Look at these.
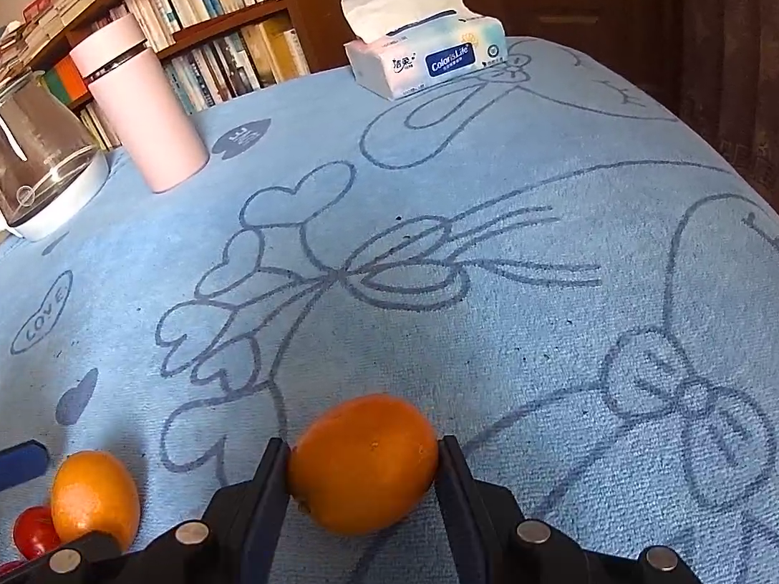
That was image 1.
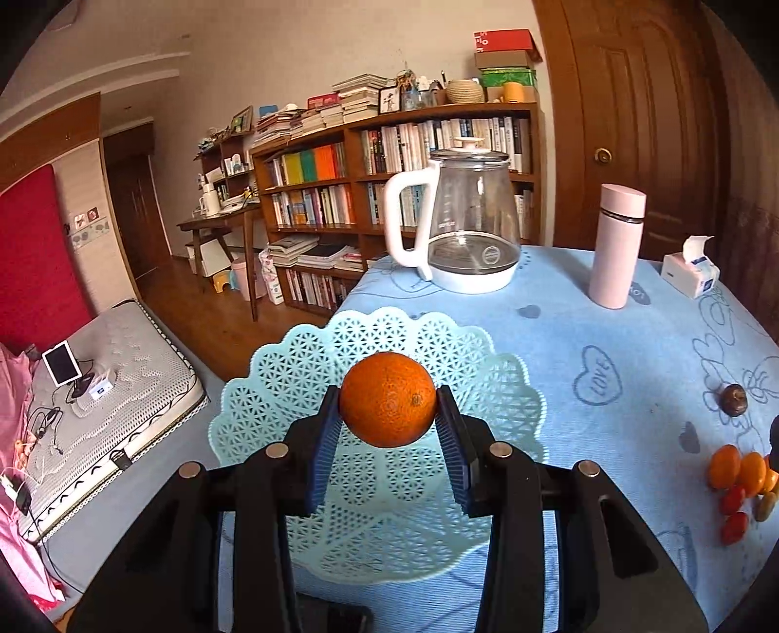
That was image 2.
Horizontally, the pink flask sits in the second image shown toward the right.
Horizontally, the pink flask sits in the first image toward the left.
